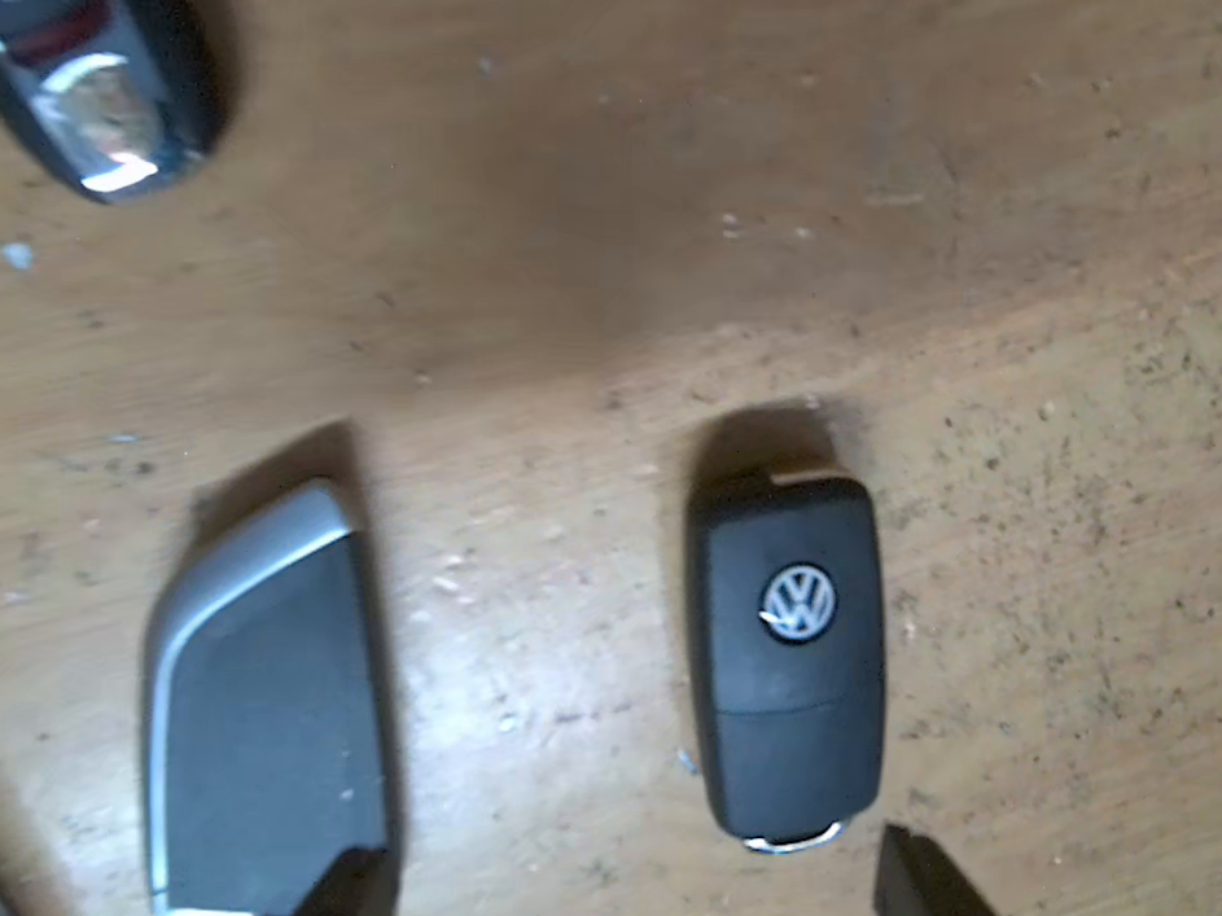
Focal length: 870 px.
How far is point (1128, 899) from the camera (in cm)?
19.0
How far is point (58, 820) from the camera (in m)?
0.149
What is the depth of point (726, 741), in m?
0.147
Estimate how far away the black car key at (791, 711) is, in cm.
15.1
